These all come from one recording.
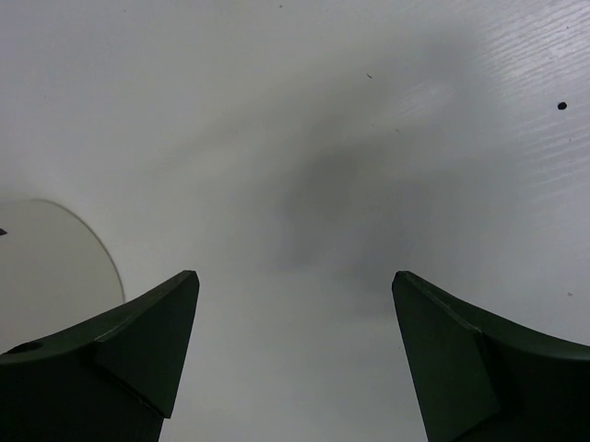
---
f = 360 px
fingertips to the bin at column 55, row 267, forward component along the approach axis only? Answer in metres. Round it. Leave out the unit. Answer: 0.08
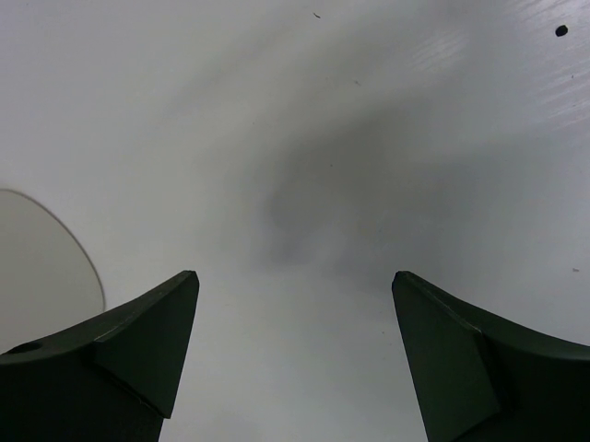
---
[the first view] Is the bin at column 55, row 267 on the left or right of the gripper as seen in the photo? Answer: left
